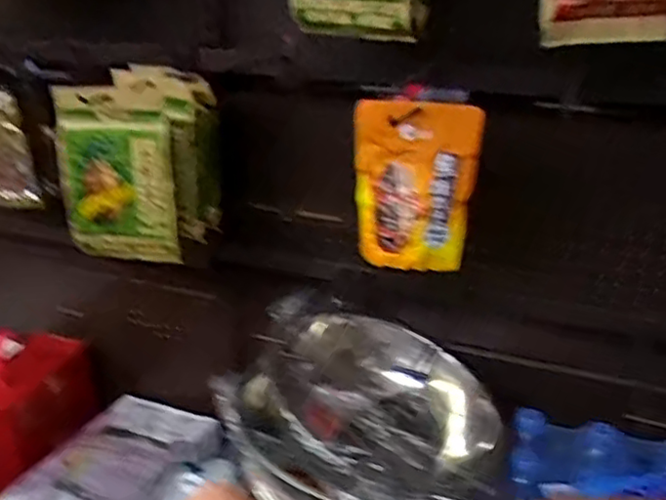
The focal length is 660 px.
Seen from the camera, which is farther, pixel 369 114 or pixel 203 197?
pixel 203 197

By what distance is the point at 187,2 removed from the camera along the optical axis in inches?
40.35

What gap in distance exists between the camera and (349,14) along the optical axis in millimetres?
749

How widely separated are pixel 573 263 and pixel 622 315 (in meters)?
0.11

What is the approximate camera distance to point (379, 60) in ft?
3.05

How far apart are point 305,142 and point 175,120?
0.29 meters

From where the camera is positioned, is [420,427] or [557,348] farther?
[557,348]

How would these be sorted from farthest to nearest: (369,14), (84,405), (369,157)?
(84,405) → (369,157) → (369,14)

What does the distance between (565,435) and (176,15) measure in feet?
2.92

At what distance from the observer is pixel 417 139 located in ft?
2.66

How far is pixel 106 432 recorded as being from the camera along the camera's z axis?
132.8cm

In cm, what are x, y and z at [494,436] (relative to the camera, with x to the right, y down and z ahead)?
(25.2, 29.0, 101.9)

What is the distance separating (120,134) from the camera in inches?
34.06

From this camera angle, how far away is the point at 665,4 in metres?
0.74

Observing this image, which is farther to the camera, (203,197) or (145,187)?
(203,197)

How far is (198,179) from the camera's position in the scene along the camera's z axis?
3.193 feet

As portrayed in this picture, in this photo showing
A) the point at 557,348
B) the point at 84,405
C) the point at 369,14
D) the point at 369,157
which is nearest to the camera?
the point at 369,14

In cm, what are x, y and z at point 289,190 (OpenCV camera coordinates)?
(-8.0, -10.8, 121.4)

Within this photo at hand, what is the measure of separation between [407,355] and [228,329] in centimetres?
50.7

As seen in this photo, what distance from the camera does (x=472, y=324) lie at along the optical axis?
111.4 centimetres

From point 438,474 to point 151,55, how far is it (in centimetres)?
71.7

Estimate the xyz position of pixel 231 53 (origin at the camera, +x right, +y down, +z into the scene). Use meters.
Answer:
(-0.159, -0.308, 1.045)

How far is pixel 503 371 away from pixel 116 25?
861 millimetres
